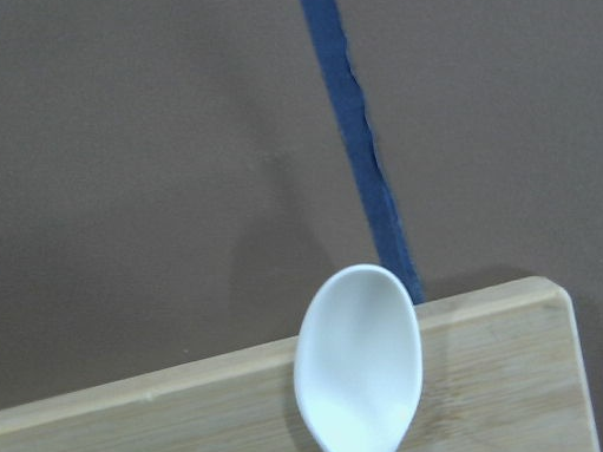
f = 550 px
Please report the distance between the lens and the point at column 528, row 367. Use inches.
About 6.0 inches
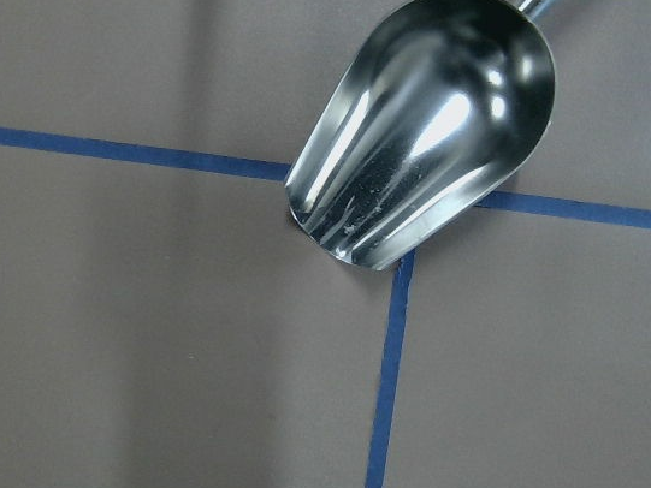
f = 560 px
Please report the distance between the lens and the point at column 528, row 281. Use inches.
About 12.3 inches
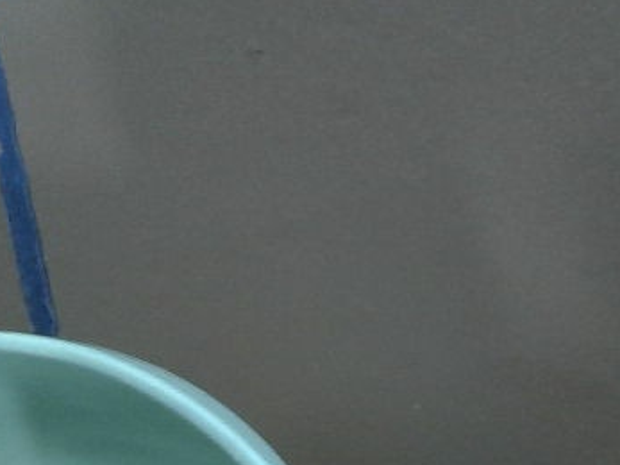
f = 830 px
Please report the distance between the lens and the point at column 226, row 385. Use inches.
About 8.2 inches
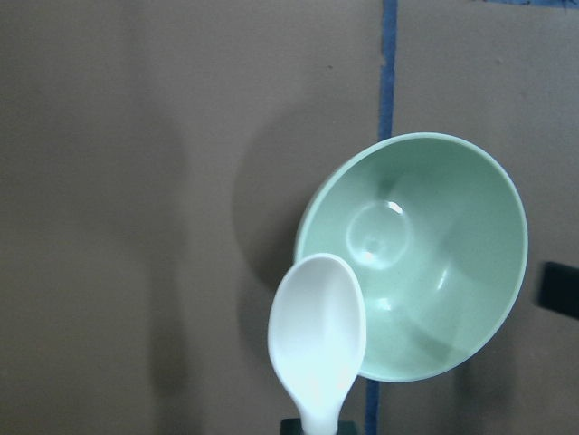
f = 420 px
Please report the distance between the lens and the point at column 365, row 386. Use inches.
About 11.6 inches
